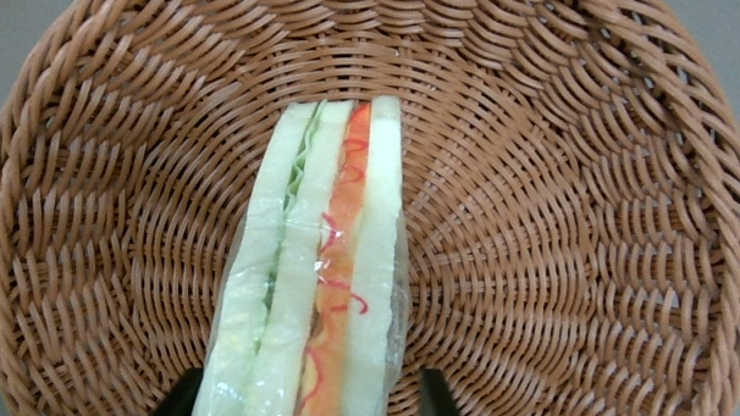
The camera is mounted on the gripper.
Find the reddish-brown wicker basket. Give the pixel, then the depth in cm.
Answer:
(x=569, y=242), 20.6 centimetres
